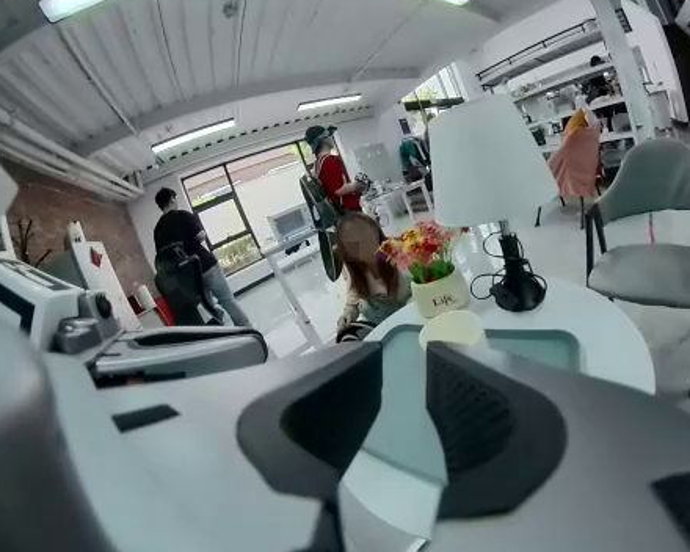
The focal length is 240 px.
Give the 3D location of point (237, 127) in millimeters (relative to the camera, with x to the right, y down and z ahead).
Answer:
(-2101, -2574, 3778)

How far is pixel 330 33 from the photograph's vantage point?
193.8 centimetres

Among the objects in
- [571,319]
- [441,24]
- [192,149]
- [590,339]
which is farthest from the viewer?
[192,149]

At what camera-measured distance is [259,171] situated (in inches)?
176.85

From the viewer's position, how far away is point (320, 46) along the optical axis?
215.4 cm

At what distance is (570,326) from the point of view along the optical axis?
264mm

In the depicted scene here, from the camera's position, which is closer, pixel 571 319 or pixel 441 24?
pixel 571 319

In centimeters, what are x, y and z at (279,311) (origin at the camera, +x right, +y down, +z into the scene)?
(-83.9, 46.2, 315.9)

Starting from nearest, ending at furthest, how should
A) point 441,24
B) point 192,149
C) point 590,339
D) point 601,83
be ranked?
1. point 590,339
2. point 601,83
3. point 441,24
4. point 192,149

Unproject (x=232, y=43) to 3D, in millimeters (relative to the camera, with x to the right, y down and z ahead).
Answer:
(-1317, -2246, 1689)

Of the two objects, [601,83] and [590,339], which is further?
[601,83]

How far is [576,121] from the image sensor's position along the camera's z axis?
105.2 cm

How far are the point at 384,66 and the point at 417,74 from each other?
80.8cm

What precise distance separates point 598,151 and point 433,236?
2.028 m

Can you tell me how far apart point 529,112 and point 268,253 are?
3781 mm

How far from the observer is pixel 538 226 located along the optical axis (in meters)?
1.816

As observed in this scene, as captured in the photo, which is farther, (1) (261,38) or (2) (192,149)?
(2) (192,149)

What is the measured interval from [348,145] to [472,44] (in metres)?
3.170

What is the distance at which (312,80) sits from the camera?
281.3 cm

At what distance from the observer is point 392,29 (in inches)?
78.50

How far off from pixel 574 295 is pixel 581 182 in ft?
6.183

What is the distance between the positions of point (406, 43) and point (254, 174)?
3.672 metres

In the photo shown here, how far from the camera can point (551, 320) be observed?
0.296 meters
